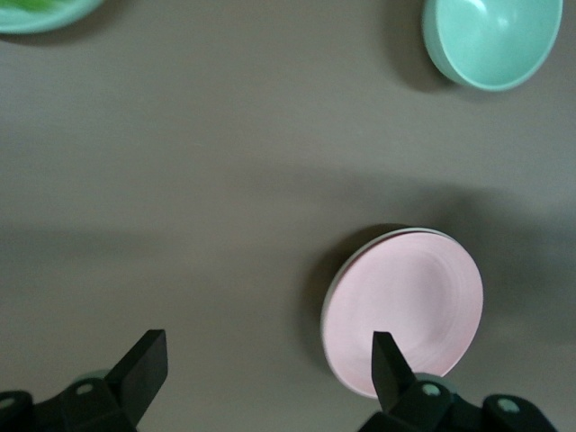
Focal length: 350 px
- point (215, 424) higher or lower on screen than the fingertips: Lower.
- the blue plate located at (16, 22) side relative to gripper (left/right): Left.
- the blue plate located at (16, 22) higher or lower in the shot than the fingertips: Higher.
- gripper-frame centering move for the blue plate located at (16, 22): 7 in to the left, 8 in up.
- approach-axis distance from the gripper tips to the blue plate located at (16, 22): 4 in.
